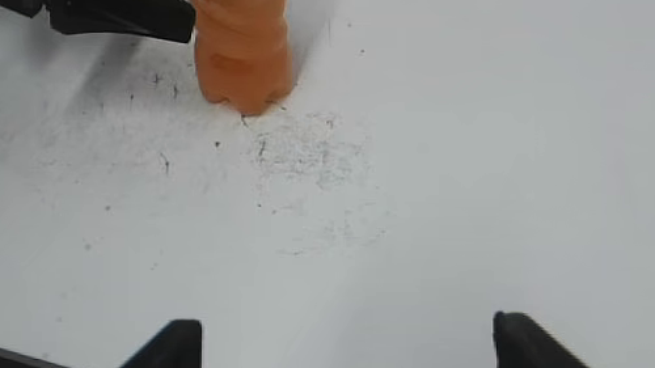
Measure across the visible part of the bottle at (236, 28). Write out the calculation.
Physical size ~ 5.2 cm
Endpoints: (196, 31), (287, 25)
Size in the image = sqrt((287 - 196)**2 + (31 - 25)**2) = 91 px
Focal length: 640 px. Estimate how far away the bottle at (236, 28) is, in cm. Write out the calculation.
Depth = focal length * physical size / size in the image = 640 * 5.2 / 91 = 36.6 cm
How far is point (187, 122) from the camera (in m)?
0.418
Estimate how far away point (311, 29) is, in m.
0.475
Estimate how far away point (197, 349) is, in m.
0.112
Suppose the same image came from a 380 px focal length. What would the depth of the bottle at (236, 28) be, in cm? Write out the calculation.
Depth = focal length * physical size / size in the image = 380 * 5.2 / 91 = 21.7 cm
